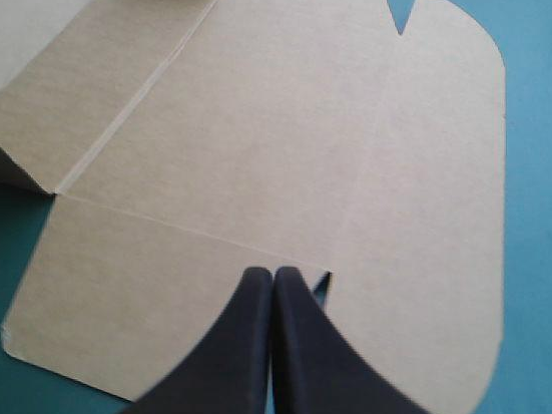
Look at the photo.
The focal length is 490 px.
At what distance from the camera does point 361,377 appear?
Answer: 8 cm.
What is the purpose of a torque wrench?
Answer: A torque wrench is used to tighten a fastener to a specified torque.
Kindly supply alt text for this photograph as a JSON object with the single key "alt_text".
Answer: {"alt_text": "Dark gripper fingers above a creased, light brown cardboard sheet on a blue-green surface"}
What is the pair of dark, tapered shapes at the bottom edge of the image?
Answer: They appear to be the fingers of the gripper on which the camera is mounted.
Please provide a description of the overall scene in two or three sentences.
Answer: A partly unfolded piece of light brown cardboard, with creases, flaps and rounded corners, lies on a blue-green surface. The dark, tapered fingers of a gripper extend into view from the bottom edge, over the cardboard.
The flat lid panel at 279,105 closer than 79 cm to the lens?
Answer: Yes.
